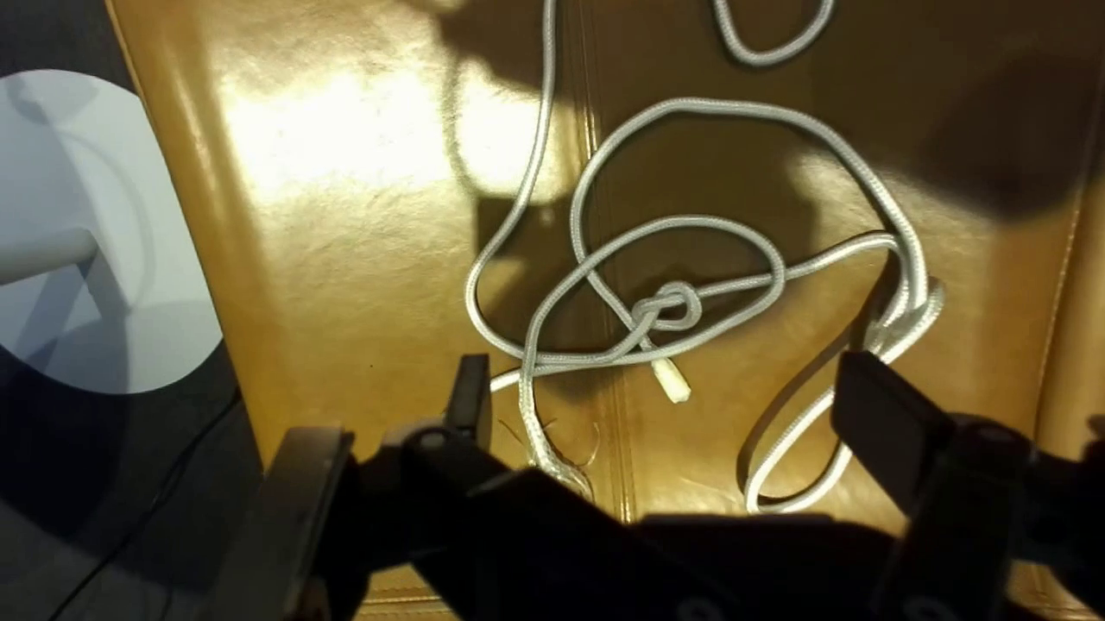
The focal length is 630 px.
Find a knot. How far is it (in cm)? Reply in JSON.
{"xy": [677, 294], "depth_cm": 31.1}
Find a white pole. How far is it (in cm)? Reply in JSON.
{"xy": [36, 257], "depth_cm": 102.1}
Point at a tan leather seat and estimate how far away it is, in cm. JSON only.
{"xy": [343, 109], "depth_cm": 30.9}
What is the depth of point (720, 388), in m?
0.331
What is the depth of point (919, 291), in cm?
28.9
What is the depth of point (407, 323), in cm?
34.0
